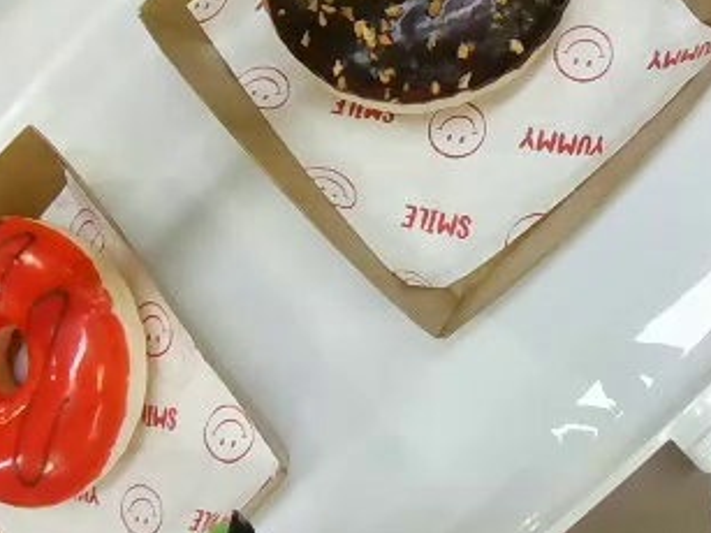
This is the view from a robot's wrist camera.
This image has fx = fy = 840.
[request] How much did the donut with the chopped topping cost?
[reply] The photo can't tell us what that donut cost.
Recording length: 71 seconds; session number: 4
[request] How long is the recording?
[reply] The recording is 71 seconds long.
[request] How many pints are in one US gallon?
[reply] 8 pints
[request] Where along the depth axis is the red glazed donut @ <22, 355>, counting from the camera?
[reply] 26.7 cm
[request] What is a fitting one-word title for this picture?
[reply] Treats
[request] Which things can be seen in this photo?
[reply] Two donuts, cardboard trays, printed paper liners, white surface
